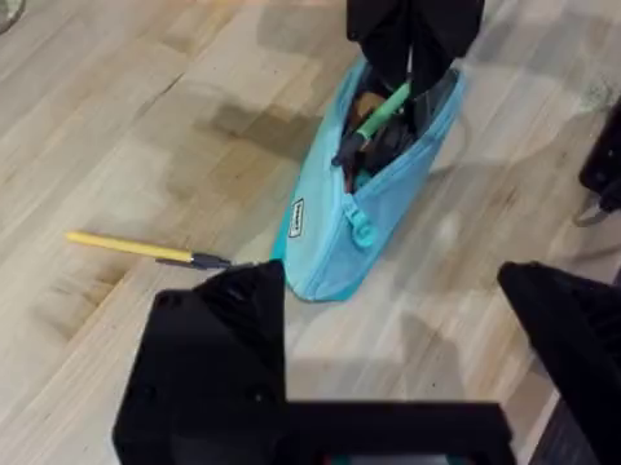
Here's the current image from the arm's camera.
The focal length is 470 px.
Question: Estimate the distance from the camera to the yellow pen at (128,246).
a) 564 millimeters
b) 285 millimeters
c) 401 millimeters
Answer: c) 401 millimeters

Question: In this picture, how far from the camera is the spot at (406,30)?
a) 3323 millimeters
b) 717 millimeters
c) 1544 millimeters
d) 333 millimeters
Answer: d) 333 millimeters

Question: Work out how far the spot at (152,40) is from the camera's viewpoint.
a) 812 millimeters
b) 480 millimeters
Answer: b) 480 millimeters

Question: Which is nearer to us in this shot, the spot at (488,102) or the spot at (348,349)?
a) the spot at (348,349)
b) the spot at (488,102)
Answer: a) the spot at (348,349)

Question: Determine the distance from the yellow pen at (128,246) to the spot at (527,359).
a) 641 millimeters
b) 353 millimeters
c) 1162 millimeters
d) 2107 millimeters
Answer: b) 353 millimeters

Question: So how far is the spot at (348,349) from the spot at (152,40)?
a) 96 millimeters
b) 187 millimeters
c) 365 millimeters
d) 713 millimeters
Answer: c) 365 millimeters

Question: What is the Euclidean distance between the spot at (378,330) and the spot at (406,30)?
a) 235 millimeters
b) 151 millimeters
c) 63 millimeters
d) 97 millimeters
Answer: a) 235 millimeters

